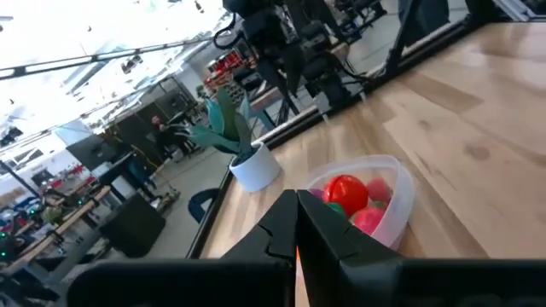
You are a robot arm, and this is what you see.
[request] the depth at the spot at (273, 78)?
[reply] about 0.493 metres
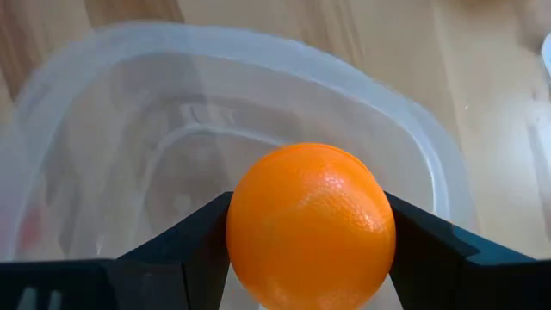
[request] the depth at the spot at (77, 136)?
[reply] about 0.136 metres
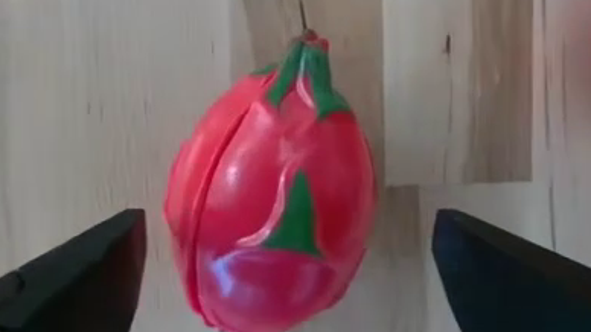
[request] the depth at the spot at (197, 204)?
[reply] about 0.098 metres
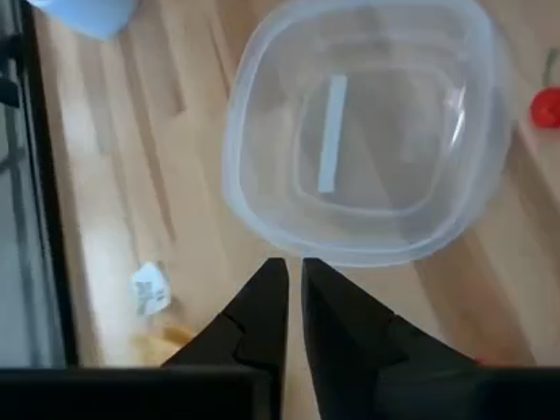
[request] the depth at the spot at (25, 329)?
[reply] about 1.779 metres
